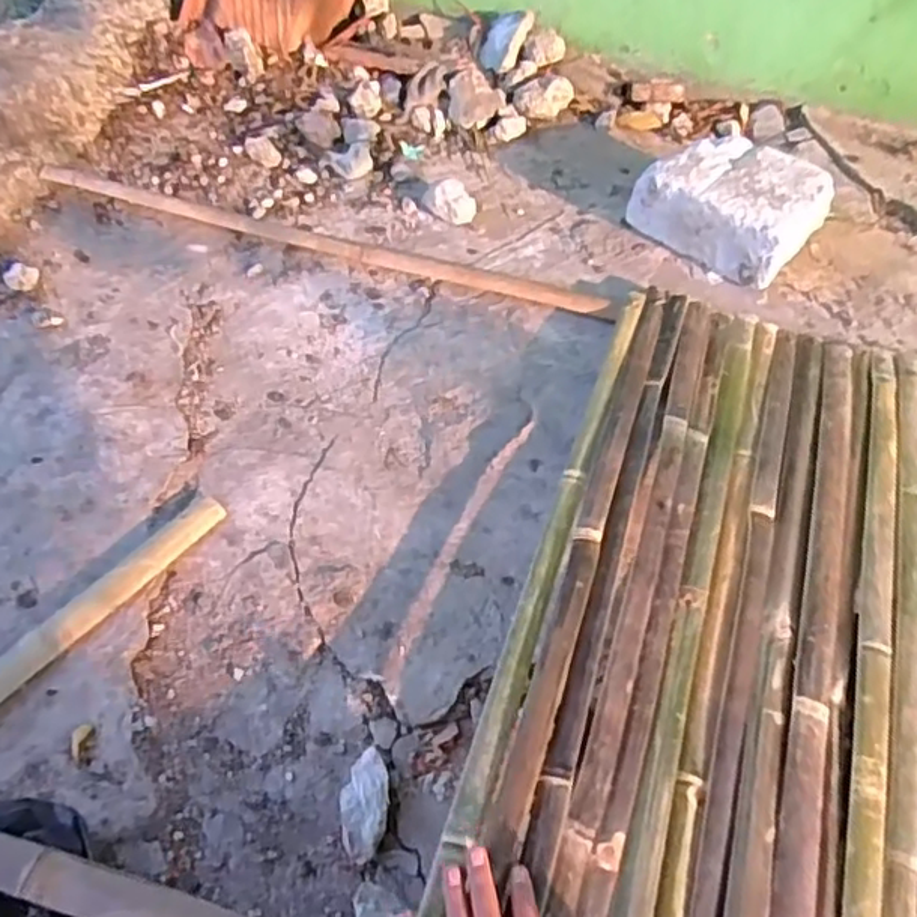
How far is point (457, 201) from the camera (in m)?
1.220
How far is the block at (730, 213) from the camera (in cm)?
119.4
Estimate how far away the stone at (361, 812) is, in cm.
72.5
